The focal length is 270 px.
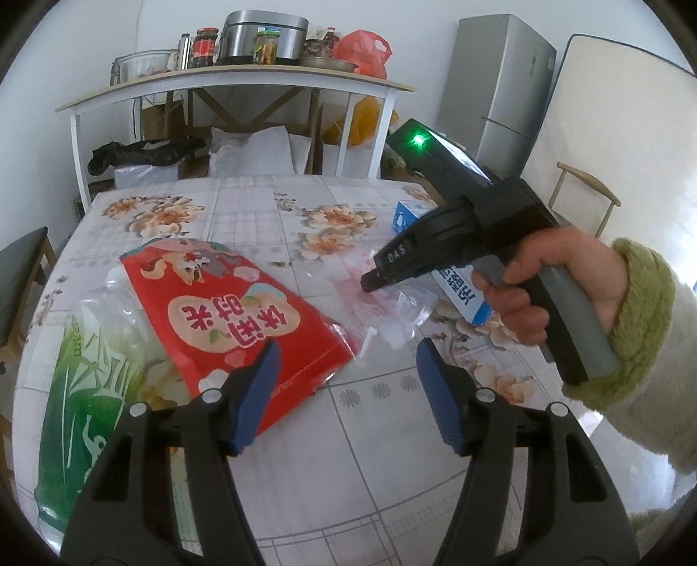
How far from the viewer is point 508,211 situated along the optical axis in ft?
0.38

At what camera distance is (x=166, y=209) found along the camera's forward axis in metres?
0.34

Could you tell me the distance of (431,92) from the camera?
1.69m

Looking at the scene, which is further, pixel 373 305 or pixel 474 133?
pixel 474 133

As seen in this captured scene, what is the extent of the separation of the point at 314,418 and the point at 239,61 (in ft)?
2.73

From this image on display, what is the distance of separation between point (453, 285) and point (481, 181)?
16.5 centimetres

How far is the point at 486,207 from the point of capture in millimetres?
123

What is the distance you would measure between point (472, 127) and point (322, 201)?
167.4 centimetres

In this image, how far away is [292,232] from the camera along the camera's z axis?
34.2 cm

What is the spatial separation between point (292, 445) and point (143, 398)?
0.12 metres

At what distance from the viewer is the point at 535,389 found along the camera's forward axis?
201 millimetres

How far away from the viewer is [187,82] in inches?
19.09

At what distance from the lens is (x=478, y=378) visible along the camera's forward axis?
20.7 centimetres

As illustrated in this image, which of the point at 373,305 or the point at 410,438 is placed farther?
the point at 373,305

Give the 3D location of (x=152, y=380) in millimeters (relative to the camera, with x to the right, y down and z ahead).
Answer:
(-146, 74, 152)

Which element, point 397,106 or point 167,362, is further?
point 397,106

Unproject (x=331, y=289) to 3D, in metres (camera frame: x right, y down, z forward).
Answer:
(-0.017, 0.007, 0.268)
